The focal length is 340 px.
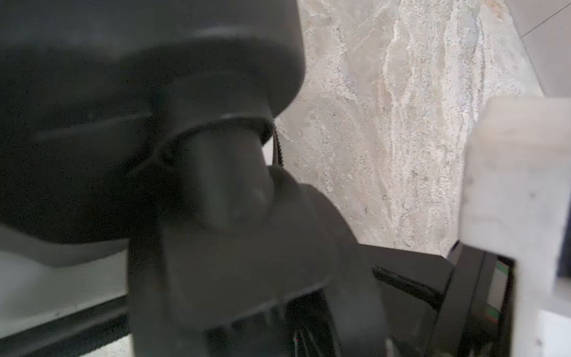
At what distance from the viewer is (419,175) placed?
329mm

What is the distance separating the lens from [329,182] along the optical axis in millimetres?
302

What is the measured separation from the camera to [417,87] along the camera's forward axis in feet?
1.153

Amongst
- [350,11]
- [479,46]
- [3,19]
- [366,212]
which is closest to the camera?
[3,19]

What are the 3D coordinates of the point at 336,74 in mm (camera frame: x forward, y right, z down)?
(328, 50, -94)

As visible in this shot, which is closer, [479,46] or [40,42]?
[40,42]

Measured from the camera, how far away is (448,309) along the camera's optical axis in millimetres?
116

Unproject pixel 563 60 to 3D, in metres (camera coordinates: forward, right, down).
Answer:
(0.451, 0.381, -0.151)

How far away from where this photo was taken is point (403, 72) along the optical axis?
0.350 m

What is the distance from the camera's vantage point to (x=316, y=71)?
323 millimetres

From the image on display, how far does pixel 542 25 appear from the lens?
0.462 meters

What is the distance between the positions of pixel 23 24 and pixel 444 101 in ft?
1.226

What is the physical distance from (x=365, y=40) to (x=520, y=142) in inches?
12.01

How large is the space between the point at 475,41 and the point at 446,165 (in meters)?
0.157

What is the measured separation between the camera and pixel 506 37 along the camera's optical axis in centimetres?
40.5

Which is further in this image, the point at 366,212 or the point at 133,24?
the point at 366,212

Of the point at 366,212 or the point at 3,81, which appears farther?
the point at 366,212

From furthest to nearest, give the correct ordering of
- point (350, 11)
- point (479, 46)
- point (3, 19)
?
1. point (479, 46)
2. point (350, 11)
3. point (3, 19)

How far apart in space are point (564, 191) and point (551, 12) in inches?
21.20

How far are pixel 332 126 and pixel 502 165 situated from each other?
0.247 metres

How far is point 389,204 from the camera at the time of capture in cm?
31.4

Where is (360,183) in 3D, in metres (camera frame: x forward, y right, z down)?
(0.310, 0.069, 0.004)

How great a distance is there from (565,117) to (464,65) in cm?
35.1
